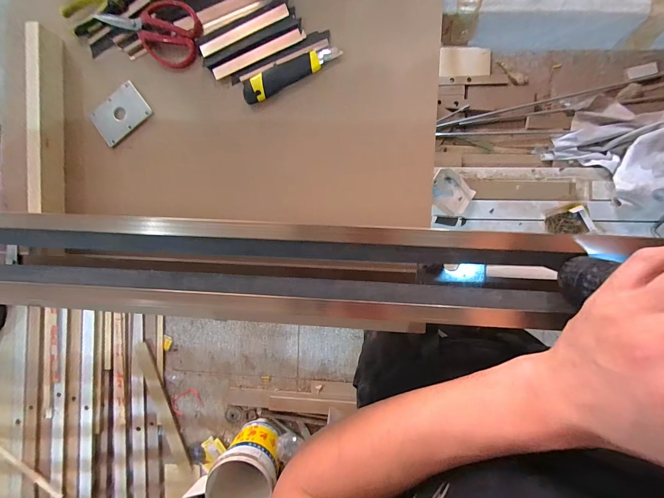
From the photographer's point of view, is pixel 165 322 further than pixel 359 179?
Yes

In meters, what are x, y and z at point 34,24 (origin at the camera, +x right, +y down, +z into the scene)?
(-0.510, -0.385, 0.491)

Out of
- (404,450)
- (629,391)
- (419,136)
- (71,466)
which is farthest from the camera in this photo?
(71,466)

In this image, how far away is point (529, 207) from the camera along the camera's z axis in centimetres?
124.5

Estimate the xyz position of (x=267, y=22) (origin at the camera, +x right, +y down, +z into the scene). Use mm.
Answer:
(-111, -391, 494)

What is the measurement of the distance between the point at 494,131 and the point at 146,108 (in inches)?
54.37

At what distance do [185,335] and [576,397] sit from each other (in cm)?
153.1

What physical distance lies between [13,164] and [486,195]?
1472 mm

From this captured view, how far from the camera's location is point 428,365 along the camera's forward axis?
1.507 ft

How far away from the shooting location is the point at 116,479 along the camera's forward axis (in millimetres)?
1342

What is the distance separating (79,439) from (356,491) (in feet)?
5.549

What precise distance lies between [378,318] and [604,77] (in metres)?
1.628

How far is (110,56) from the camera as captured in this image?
0.521 meters

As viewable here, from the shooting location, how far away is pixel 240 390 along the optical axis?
4.535 feet

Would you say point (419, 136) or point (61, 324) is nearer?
point (419, 136)

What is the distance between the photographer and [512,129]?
132.1 centimetres

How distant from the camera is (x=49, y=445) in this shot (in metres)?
1.277

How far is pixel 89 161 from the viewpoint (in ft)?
1.728

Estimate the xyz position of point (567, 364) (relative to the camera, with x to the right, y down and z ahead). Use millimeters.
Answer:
(156, 76, 189)

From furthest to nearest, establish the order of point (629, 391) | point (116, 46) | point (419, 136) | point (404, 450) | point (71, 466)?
point (71, 466) → point (116, 46) → point (419, 136) → point (404, 450) → point (629, 391)

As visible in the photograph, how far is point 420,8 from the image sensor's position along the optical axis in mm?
469

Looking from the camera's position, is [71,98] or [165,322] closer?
[71,98]

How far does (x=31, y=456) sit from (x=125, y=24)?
1788 mm
